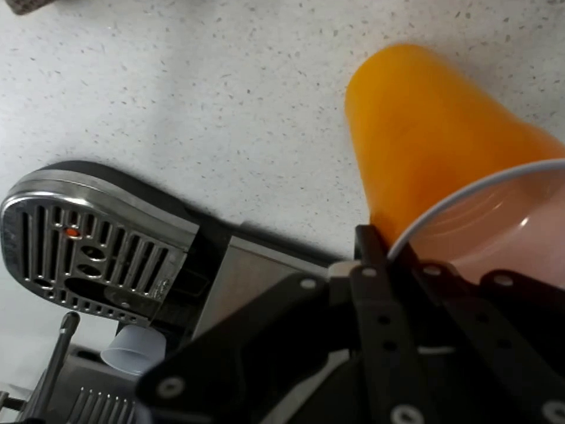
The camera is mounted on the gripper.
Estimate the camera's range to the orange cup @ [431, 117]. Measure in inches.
5.9 inches

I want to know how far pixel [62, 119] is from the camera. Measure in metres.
0.302 metres

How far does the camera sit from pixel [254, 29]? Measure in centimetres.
23.2 centimetres

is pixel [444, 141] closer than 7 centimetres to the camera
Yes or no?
no

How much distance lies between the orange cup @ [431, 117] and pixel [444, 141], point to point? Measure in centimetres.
1.7 centimetres

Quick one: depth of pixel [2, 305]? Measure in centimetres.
54.7 centimetres

